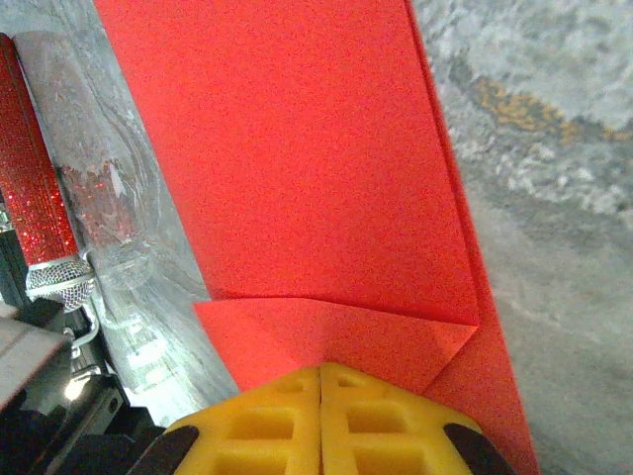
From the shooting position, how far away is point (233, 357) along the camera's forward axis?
0.14 metres

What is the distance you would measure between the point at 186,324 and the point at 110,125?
0.10m

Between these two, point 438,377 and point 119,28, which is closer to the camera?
point 438,377

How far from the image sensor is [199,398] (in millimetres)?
199

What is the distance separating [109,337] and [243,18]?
419 mm

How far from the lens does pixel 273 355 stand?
4.39 inches

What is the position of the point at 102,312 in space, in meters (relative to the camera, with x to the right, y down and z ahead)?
(-0.219, 0.076, 0.390)

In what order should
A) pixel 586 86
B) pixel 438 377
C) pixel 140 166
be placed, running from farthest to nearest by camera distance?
pixel 140 166 → pixel 438 377 → pixel 586 86

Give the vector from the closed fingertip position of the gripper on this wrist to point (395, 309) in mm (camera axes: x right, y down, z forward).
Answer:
(13, -22, -23)

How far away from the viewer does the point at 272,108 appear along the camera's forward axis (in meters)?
0.08

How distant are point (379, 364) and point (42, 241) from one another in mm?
338

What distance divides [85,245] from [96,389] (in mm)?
219

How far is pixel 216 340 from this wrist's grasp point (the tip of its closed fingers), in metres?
0.06

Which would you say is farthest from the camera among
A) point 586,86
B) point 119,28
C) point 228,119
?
point 119,28

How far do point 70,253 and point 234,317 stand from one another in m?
0.28

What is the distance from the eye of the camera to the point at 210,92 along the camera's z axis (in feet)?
0.31

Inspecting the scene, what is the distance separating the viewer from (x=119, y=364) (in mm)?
412

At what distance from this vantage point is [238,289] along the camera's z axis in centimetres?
11.8

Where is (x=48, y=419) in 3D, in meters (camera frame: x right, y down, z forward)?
(-0.090, 0.060, 0.127)

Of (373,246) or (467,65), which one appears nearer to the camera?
(467,65)

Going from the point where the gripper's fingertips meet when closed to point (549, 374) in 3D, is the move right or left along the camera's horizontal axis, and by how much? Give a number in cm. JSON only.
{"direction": "right", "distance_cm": 3.1}

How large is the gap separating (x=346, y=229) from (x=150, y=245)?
0.14 metres

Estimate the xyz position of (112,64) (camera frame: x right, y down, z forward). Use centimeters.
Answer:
(-8.0, -6.8, 14.9)

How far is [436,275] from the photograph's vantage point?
6.1 centimetres

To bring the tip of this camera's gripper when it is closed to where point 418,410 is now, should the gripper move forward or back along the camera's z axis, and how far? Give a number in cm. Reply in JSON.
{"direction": "back", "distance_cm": 2.5}

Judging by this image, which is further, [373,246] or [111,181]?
[111,181]

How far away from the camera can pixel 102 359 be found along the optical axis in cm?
44.2
